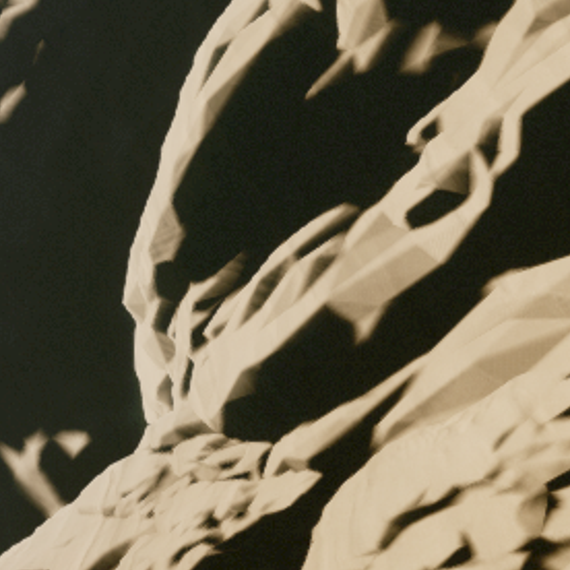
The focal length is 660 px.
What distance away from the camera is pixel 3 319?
3130 cm

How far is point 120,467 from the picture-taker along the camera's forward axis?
16911 mm

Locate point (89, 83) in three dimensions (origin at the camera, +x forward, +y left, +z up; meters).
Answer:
(30.85, 9.41, 9.54)

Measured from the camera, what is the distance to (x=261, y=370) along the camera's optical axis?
1451cm

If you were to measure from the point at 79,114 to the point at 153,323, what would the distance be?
53.2 feet

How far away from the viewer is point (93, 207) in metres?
32.2

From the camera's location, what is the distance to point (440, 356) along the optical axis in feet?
43.2

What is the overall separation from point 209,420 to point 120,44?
21.5 metres

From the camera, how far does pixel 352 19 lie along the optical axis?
15151 mm

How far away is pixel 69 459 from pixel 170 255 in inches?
545

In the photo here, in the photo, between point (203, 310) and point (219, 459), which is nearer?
point (219, 459)

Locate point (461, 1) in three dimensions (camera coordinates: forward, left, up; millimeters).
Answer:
(14205, -3544, 5835)

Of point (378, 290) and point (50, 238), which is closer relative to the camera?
point (378, 290)

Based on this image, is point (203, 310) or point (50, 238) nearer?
point (203, 310)

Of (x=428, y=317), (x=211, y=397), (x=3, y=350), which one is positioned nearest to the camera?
(x=428, y=317)

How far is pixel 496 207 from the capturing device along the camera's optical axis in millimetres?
12864

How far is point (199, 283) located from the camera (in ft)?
55.8

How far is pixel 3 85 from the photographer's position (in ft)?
102

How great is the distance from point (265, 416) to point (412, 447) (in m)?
4.02

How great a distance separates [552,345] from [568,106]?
13.9ft

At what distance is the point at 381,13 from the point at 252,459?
10.2 metres

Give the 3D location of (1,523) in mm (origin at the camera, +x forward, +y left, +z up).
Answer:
(26965, 12234, -10231)

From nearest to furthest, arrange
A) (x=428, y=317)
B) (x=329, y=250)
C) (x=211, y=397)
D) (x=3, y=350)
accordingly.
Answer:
(x=428, y=317) → (x=329, y=250) → (x=211, y=397) → (x=3, y=350)
